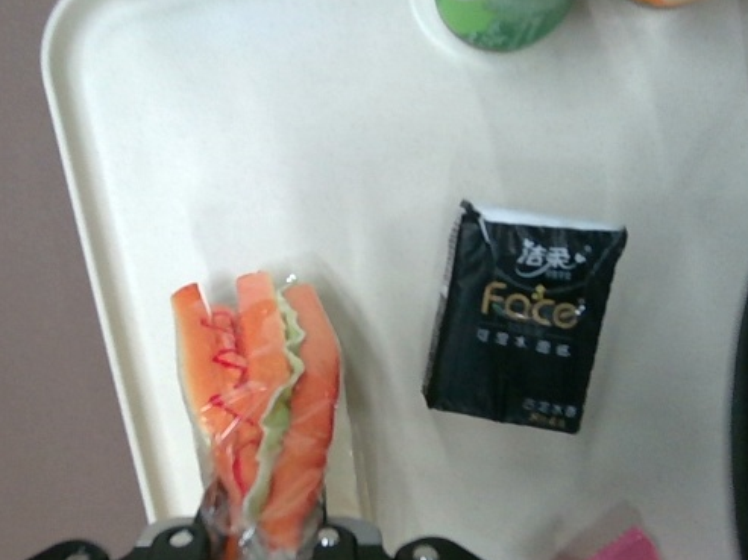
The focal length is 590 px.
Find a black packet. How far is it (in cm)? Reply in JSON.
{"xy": [527, 278], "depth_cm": 18.7}
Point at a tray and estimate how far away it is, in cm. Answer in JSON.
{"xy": [267, 103], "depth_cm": 21.7}
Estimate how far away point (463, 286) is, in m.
0.190
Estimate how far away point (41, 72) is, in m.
0.225
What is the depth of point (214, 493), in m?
0.133
